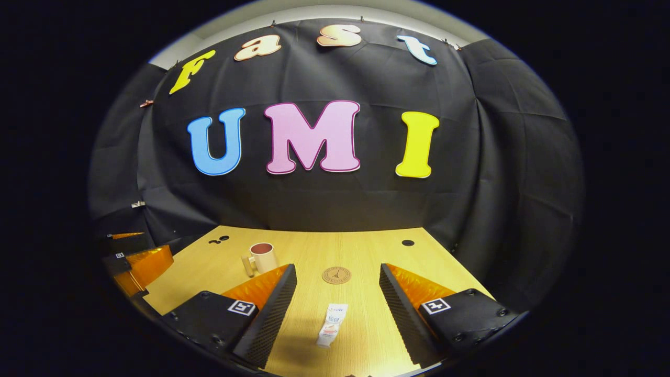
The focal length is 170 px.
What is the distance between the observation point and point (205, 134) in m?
0.52

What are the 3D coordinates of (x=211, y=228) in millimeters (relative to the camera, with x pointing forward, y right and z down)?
(720, -687, 222)

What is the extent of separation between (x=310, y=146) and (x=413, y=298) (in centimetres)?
60.1

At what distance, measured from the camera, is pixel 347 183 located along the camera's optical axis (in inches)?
25.83

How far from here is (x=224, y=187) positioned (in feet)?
2.13

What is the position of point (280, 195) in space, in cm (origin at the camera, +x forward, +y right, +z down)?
(67.3, -22.9, 1.2)

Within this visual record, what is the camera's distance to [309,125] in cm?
56.9

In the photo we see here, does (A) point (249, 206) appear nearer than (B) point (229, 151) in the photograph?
No

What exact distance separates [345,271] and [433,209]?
0.52m

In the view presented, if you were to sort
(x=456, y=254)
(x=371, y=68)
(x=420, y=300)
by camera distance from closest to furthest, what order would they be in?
(x=420, y=300)
(x=371, y=68)
(x=456, y=254)

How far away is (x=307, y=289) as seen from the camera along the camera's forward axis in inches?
15.52

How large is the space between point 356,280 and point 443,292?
0.42m

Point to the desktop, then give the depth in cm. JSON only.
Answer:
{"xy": [361, 252], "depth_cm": 59.0}

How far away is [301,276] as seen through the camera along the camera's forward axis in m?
0.45

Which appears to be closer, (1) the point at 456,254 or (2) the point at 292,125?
(2) the point at 292,125

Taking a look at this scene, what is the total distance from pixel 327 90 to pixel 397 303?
683mm

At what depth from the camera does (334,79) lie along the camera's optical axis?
0.50 meters

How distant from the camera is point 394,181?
65.5 centimetres
